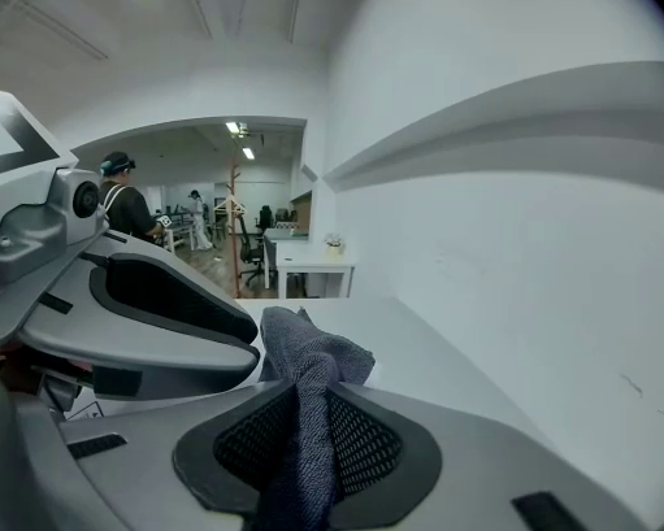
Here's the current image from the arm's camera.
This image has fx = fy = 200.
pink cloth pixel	can't see any pink cloth
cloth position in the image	column 309, row 353
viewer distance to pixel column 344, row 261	60.8 inches
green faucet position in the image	green faucet not visible
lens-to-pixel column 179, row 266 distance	4.1 inches
